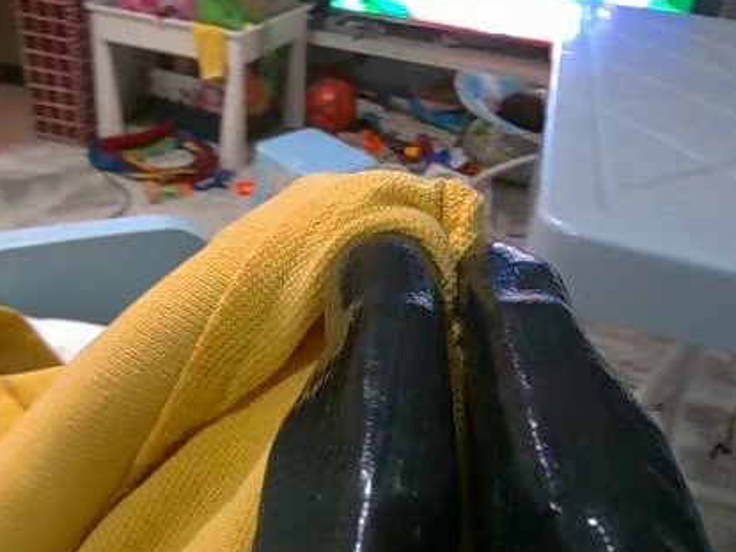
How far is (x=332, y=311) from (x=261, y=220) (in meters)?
0.024

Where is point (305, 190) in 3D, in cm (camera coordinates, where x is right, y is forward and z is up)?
(-0.9, 10.3, 1.2)

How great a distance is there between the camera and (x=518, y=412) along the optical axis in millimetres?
63

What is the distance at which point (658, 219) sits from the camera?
0.322 meters

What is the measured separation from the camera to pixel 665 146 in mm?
416

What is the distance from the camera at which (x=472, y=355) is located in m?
0.077

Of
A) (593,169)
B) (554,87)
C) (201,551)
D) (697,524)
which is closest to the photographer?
(697,524)

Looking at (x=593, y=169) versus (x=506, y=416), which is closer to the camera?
(x=506, y=416)

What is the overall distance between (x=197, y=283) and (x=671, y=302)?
0.267 meters

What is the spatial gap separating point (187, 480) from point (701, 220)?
29.3cm

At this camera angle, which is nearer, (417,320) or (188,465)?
(417,320)

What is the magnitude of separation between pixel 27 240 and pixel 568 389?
1.462 feet

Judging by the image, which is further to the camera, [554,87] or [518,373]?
[554,87]

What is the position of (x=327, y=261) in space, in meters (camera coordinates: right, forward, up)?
(-0.005, 0.096, 0.002)

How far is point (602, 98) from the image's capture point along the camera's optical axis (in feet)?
1.624

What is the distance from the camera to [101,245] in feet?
1.537

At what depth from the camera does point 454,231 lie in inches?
4.02

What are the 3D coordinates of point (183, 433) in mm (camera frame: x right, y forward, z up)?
(-26, 102, -22)

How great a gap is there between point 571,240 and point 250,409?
0.810ft

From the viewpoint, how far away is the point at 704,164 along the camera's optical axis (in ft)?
1.295

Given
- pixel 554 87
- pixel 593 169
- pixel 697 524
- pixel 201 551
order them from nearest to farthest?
pixel 697 524 < pixel 201 551 < pixel 593 169 < pixel 554 87

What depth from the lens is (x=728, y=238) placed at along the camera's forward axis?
1.028 feet

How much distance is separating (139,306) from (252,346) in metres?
0.017
